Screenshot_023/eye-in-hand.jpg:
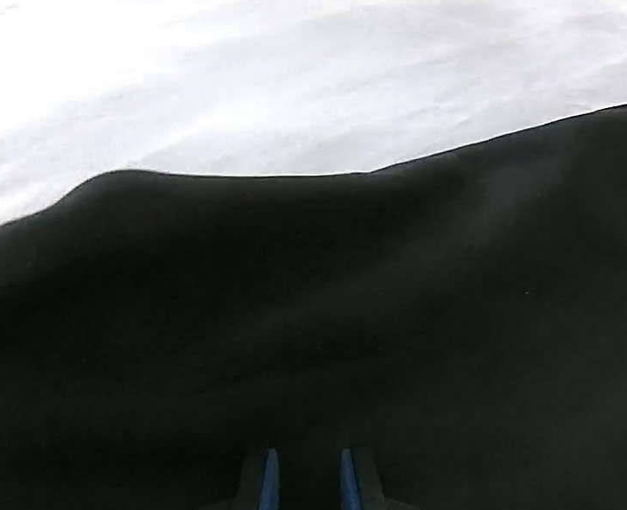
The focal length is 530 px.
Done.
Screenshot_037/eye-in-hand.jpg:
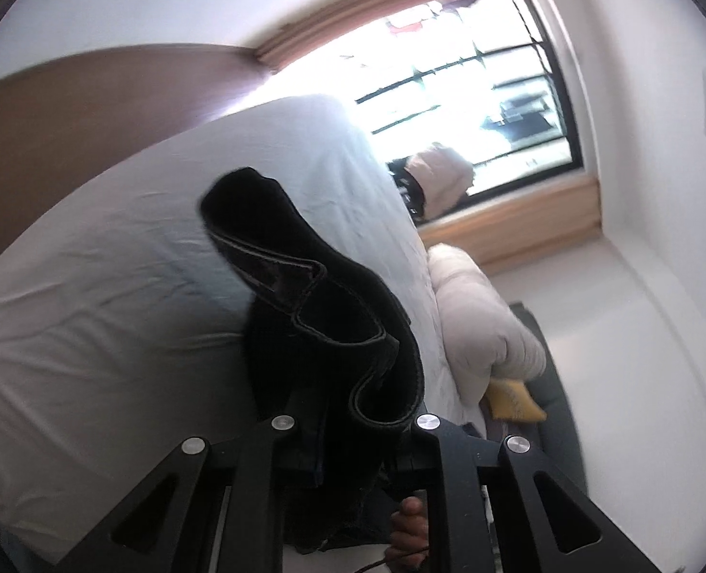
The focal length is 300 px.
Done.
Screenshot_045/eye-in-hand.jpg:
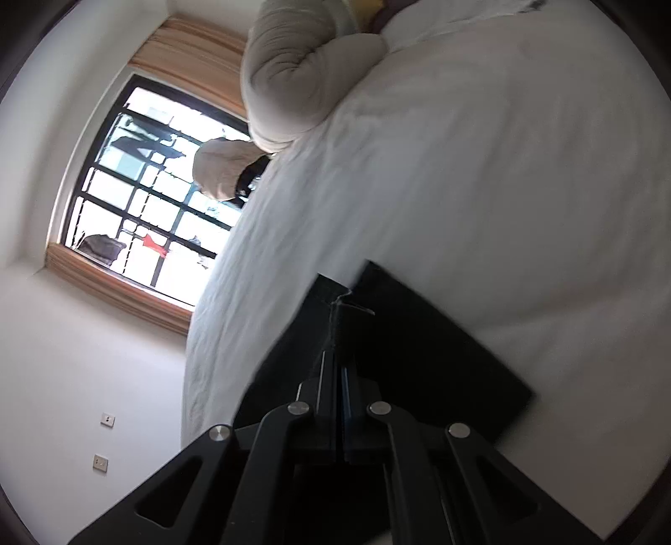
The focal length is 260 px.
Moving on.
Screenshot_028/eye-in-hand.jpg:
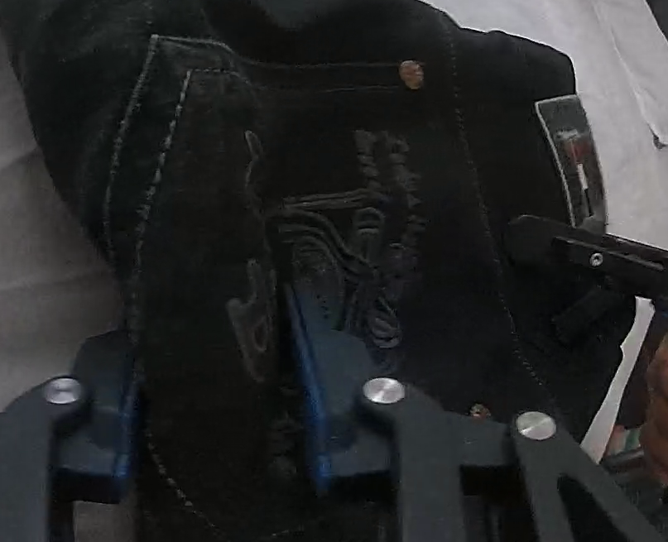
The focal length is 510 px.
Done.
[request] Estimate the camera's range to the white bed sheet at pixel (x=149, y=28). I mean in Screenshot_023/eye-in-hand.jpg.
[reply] 28.8 cm.
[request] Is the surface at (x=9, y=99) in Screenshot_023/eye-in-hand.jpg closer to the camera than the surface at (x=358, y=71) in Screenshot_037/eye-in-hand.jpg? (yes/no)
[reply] Yes.
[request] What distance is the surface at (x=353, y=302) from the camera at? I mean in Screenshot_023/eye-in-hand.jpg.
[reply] 14.4 cm.
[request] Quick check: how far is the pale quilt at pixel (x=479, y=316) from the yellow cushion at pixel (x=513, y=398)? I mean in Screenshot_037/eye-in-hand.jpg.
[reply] 80.0 cm.
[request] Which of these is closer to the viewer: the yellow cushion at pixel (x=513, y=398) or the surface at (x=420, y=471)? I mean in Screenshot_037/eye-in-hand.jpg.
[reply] The surface at (x=420, y=471).
